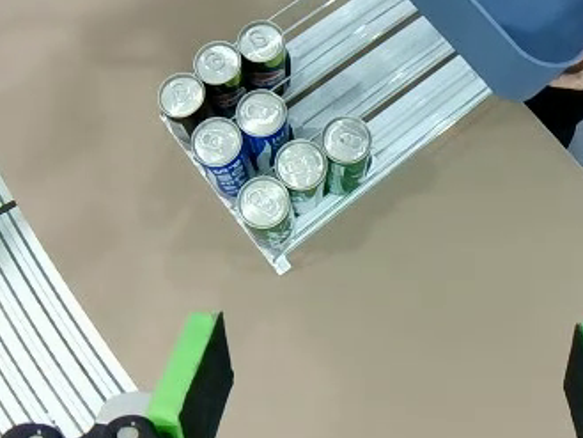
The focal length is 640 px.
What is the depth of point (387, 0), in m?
0.840
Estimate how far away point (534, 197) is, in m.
0.778
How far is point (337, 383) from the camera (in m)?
0.693
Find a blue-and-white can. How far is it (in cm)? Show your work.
Pixel: (261, 112)
Edges: (245, 136), (287, 122)
Apparent size = sqrt((287 - 245)^2 + (136 - 122)^2) = 44 px
Real size: about 4.4 cm
Depth = focal length * real size / apparent size = 640 * 4.4 / 44 = 64.0 cm
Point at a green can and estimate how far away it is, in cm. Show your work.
Pixel: (261, 201)
Edges: (247, 224), (290, 199)
Apparent size = sqrt((290 - 247)^2 + (224 - 199)^2) = 50 px
Real size: about 4.8 cm
Depth = focal length * real size / apparent size = 640 * 4.8 / 50 = 61.4 cm
